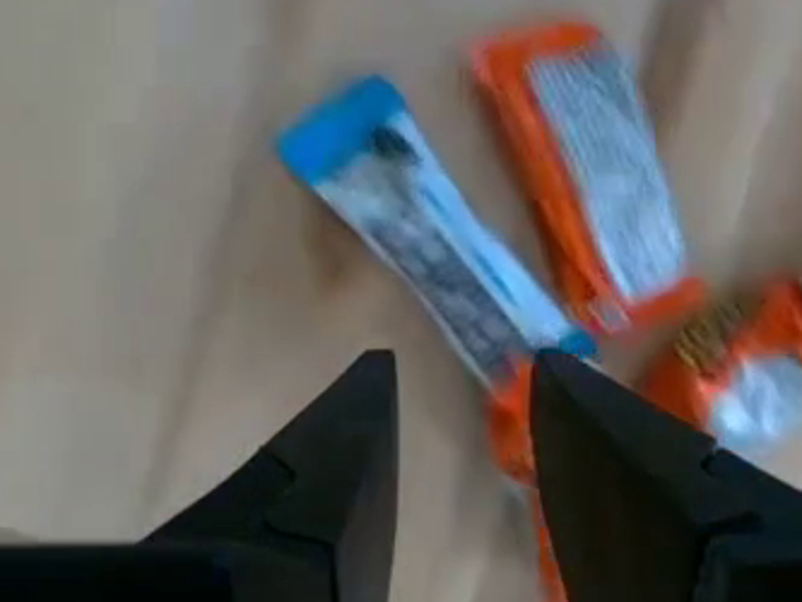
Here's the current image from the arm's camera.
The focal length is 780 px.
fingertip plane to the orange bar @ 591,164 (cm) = 10.3
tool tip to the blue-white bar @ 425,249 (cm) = 9.1
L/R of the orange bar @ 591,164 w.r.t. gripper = right
